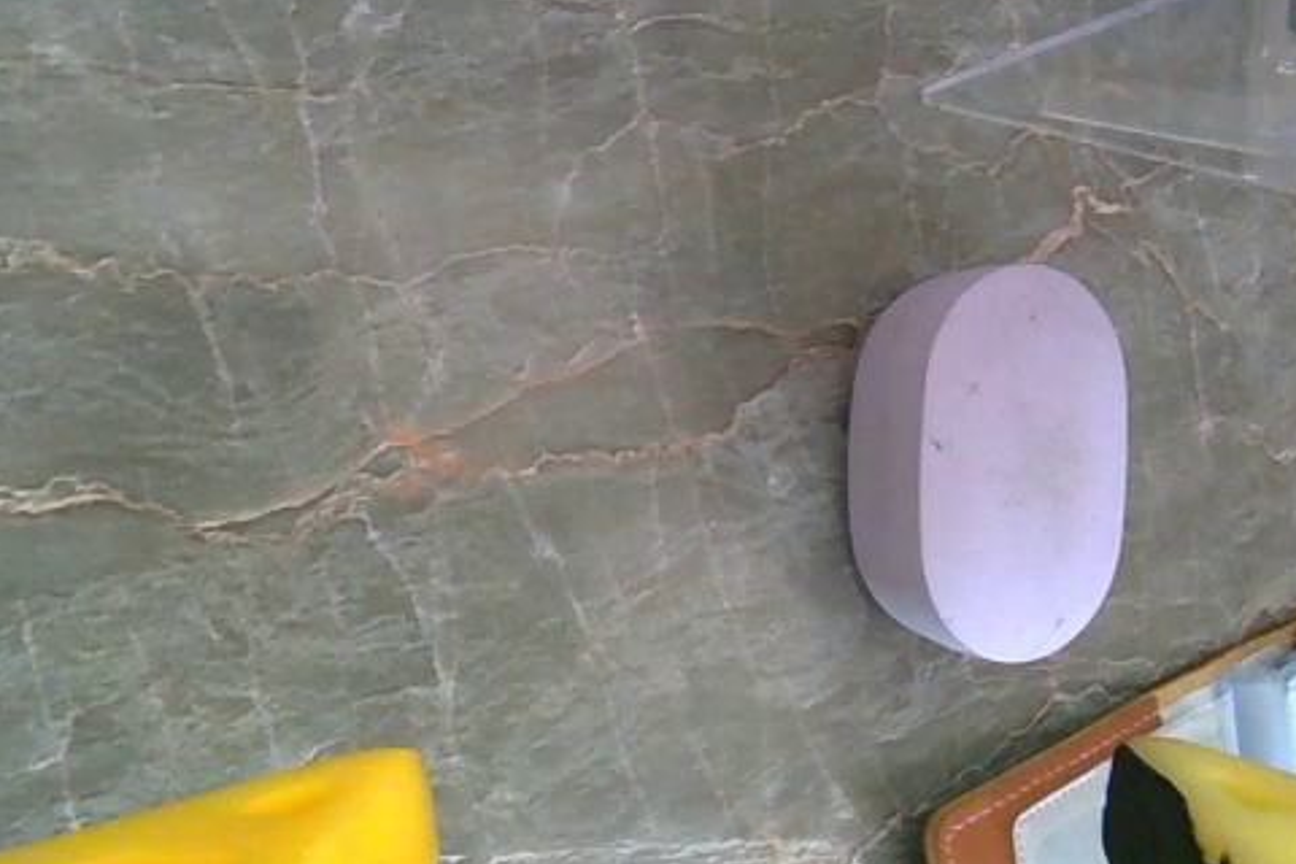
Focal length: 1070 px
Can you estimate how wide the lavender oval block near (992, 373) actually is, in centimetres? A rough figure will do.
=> 4 centimetres.
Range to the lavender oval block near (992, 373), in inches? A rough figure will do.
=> 6 inches.
